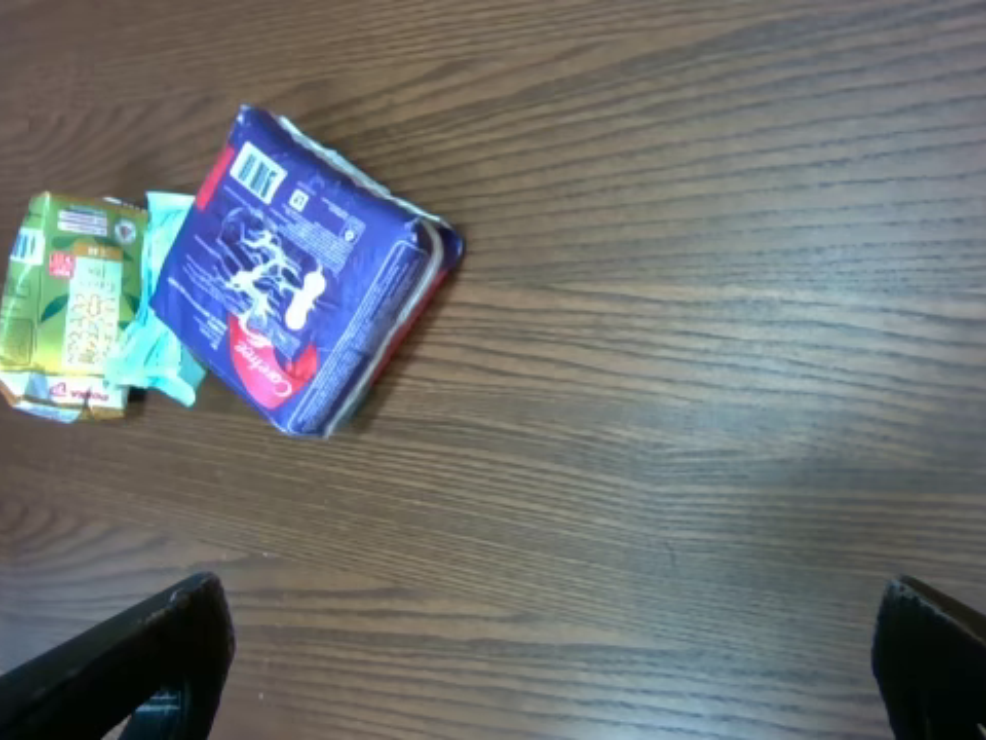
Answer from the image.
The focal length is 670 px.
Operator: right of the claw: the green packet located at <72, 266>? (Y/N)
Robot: N.
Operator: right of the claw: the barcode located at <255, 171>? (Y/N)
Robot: N.
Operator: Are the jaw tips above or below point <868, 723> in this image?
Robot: Above.
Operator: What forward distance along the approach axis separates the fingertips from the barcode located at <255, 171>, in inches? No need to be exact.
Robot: 10 inches.
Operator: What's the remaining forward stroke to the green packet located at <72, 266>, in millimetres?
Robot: 312 millimetres.
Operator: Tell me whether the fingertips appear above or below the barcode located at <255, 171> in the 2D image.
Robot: Below.
